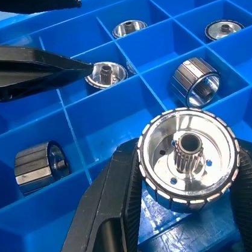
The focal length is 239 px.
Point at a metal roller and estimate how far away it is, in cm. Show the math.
Pixel: (187, 157)
Edges: (160, 115), (214, 199)
Size in the image = sqrt((214 - 160)^2 + (199 - 115)^2) = 100 px
Actual size: about 3.5 cm
Distance = focal length * actual size / size in the image = 239 * 3.5 / 100 = 8.4 cm
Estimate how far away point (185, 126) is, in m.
0.091
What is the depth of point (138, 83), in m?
0.170
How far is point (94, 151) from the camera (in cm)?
17.3
